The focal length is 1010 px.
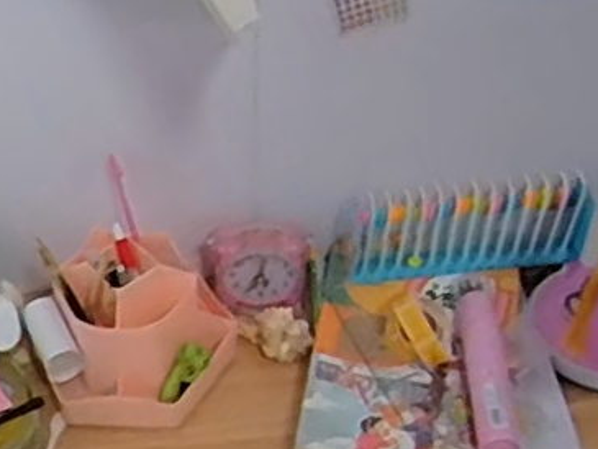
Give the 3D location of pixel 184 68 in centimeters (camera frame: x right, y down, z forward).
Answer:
(-9.4, -12.7, 81.7)

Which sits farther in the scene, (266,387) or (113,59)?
(266,387)

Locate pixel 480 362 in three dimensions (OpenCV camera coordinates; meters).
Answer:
(0.161, 0.124, 0.919)

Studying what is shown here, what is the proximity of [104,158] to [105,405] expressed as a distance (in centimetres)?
22.2

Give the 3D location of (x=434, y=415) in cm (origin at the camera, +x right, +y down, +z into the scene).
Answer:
(11.8, 16.7, 89.3)

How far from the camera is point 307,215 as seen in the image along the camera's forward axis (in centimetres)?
134.3

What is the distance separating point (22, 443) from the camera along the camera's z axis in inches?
32.82

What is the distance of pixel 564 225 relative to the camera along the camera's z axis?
104.0 cm

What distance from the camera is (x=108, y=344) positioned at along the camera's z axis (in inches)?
34.22

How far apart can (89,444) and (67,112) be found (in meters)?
0.297

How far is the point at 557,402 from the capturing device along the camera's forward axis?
0.912 metres

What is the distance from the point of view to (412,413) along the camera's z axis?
89.6cm

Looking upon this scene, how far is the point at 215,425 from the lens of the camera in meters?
0.911

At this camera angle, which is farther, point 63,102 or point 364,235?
point 364,235

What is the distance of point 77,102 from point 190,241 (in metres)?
0.174

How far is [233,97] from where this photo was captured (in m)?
0.865

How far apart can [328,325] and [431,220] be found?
0.480 feet

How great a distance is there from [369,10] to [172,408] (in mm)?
381

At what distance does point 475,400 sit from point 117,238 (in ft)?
1.132

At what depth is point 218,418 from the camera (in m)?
0.917

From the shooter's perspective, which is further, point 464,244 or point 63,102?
point 464,244
